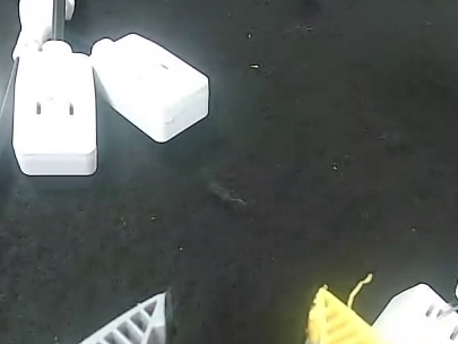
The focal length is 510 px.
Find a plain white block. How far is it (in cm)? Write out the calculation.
Location: (153, 87)
Edge pixels: (91, 47), (199, 121)
Size in pixels = √((199 − 91)² + (121 − 47)²) = 131 px
Actual size ≈ 5.9 cm
Depth = focal length × actual size / size in pixels = 510 × 5.9 / 131 = 23.0 cm
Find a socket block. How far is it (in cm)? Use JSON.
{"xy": [424, 330], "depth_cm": 18.7}
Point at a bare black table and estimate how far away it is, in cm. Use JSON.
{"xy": [328, 138], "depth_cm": 25.2}
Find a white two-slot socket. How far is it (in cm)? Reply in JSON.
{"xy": [54, 104], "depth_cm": 21.0}
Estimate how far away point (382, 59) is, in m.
0.29
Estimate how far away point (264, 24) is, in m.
0.29
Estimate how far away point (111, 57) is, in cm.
22.8
